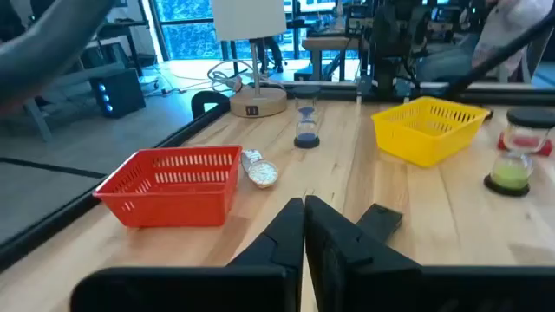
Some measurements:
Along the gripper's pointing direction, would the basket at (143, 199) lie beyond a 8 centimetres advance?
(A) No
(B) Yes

B

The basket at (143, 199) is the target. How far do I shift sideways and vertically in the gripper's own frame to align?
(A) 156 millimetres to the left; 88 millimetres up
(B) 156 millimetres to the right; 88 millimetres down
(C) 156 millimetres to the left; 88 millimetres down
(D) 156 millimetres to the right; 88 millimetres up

C

